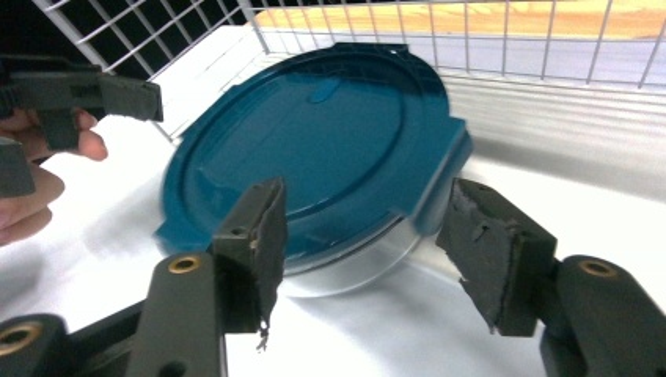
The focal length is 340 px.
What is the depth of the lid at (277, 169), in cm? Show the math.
Physical span ≈ 13.8 cm
Opposite edges: (162, 204), (450, 117)
Span in pixels = sqrt((450 - 162)^2 + (204 - 117)^2) = 301 px
Depth = focal length * physical span / span in pixels = 340 * 13.8 / 301 = 15.6 cm
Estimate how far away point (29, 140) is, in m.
0.21
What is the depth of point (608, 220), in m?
0.16
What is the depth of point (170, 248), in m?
0.14
